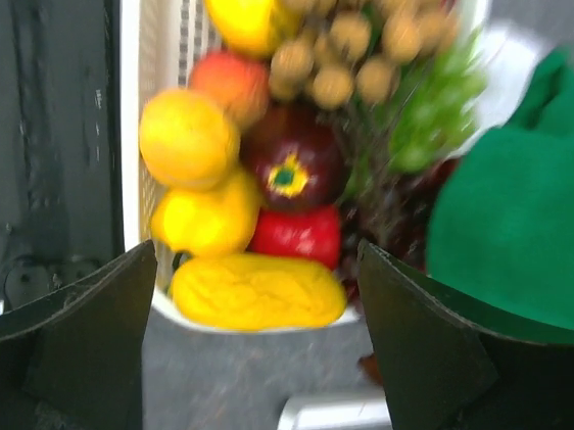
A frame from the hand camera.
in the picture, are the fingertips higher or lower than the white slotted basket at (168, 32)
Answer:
lower
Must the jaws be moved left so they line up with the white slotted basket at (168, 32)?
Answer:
yes
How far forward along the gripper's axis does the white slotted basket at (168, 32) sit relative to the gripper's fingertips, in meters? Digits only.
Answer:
0.205
